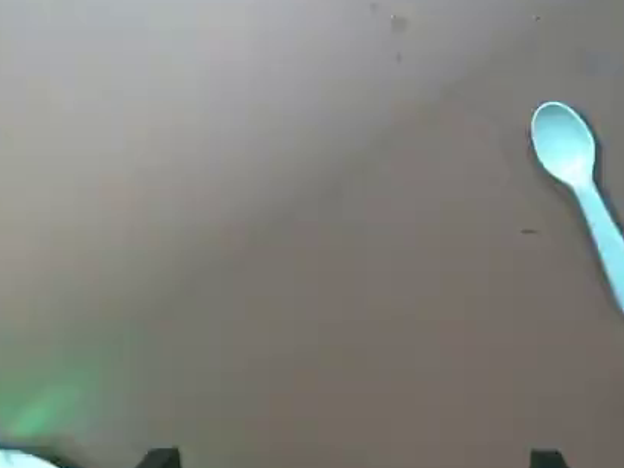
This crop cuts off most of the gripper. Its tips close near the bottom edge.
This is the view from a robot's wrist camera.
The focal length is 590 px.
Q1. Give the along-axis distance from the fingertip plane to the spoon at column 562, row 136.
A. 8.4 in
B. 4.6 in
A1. A

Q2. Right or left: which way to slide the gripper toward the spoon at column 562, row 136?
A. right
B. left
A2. A

